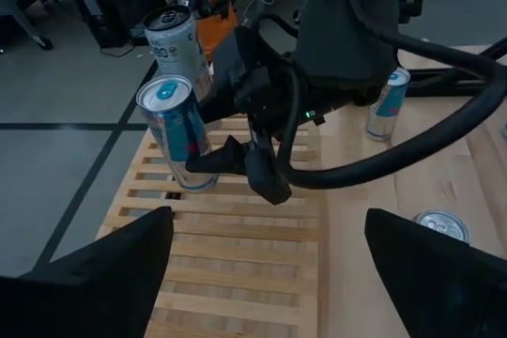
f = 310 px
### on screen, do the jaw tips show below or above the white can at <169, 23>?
below

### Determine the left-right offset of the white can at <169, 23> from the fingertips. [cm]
left: 9.7 cm

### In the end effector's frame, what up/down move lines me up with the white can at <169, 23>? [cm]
up: 9.4 cm

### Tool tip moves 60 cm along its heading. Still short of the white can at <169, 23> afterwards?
no

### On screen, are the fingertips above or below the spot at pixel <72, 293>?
above

